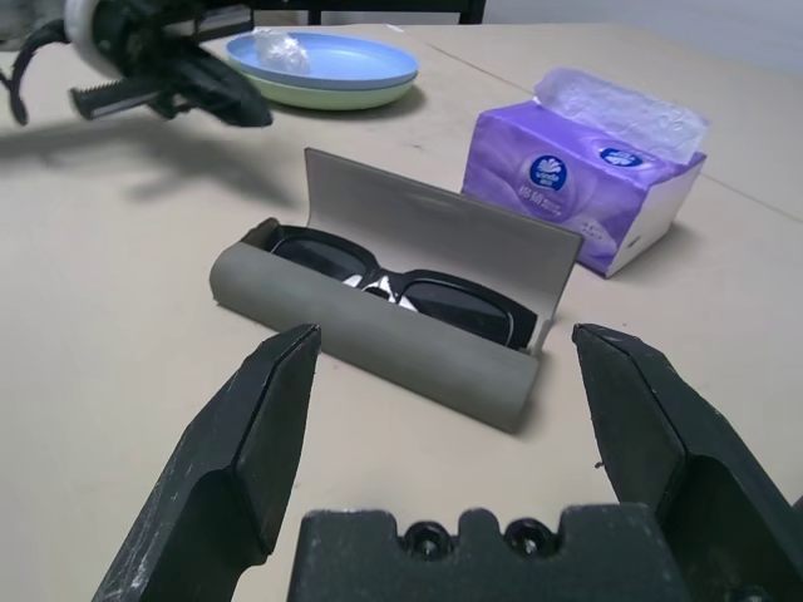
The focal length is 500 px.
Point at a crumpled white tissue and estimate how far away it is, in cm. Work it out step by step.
Pixel: (279, 48)
Edge pixels: (254, 46), (307, 58)
Size in pixels = √((307 - 254)² + (58 - 46)²) = 54 px
Actual size ≈ 4.7 cm
Distance from the camera = focal length × actual size / size in pixels = 500 × 4.7 / 54 = 43.5 cm
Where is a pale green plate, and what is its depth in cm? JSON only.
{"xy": [329, 98], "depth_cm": 43.5}
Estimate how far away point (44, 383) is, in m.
0.191
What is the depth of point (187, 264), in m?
0.260
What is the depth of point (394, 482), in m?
0.177
